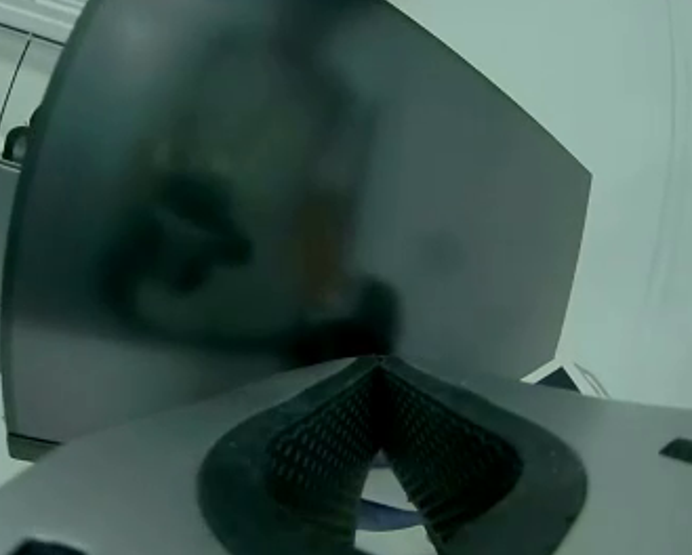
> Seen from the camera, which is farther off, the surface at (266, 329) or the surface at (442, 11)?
surface at (442, 11)
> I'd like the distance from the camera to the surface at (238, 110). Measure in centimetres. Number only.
15.5
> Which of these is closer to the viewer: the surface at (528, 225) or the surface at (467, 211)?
surface at (467, 211)
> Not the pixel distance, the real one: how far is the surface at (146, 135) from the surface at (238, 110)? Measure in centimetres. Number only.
5.1
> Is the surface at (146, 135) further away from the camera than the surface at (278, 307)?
no
